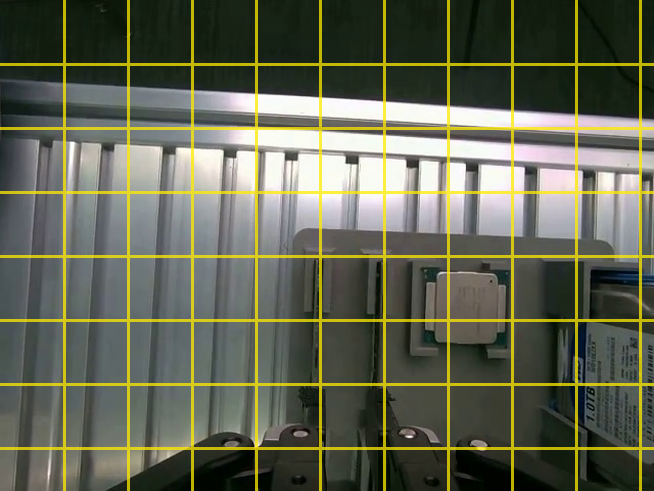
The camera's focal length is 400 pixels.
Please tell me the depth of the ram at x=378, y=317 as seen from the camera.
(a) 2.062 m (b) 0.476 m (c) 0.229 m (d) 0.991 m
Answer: c
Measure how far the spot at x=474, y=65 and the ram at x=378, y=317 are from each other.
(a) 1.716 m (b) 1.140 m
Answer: b
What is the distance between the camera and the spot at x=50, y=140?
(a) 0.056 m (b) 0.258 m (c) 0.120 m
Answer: b
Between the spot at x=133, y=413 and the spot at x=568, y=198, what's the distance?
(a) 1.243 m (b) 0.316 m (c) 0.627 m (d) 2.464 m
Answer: b
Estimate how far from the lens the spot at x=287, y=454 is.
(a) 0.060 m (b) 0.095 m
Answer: b
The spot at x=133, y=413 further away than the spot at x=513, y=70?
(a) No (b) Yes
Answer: a
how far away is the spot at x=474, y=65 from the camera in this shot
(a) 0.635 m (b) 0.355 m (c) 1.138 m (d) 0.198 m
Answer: c
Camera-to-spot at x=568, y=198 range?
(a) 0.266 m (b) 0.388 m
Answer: a
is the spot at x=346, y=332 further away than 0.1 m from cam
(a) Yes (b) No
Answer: a
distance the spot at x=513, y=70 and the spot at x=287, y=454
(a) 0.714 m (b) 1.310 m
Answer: b
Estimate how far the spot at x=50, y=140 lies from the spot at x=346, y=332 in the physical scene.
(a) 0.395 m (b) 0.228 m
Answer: b
